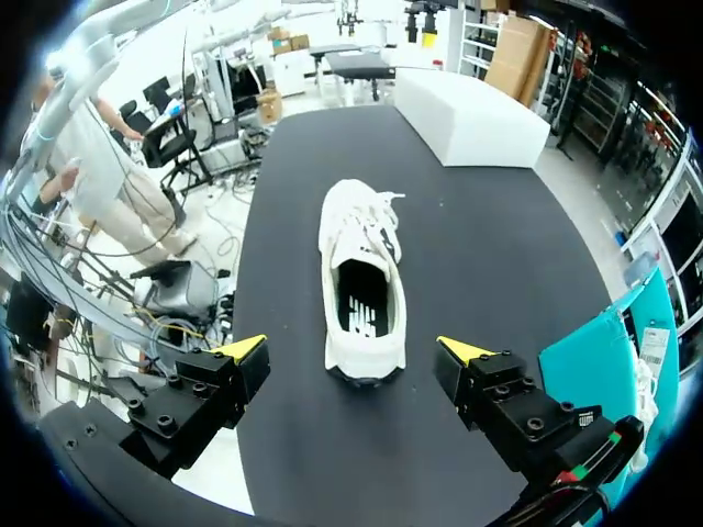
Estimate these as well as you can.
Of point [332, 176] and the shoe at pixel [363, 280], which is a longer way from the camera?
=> Point [332, 176]
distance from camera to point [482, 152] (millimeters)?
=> Roughly 416 mm
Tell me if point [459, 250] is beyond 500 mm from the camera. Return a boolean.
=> False
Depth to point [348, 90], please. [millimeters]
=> Roughly 1292 mm
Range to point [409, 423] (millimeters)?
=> Roughly 210 mm
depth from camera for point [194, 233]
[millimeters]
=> Roughly 1414 mm
